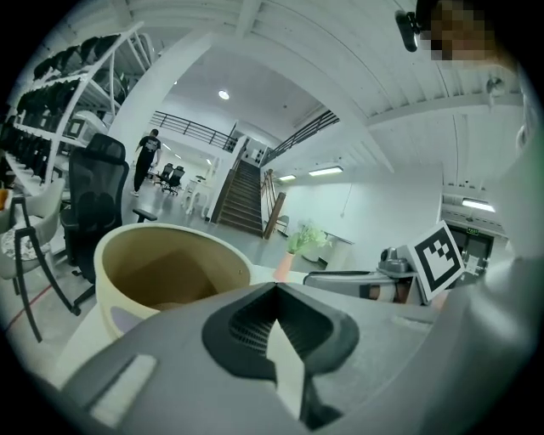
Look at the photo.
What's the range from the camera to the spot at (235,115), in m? I'd say 4.930 meters.
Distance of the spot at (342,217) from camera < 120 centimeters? no
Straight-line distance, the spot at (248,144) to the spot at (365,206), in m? My estimate is 5.996 meters.
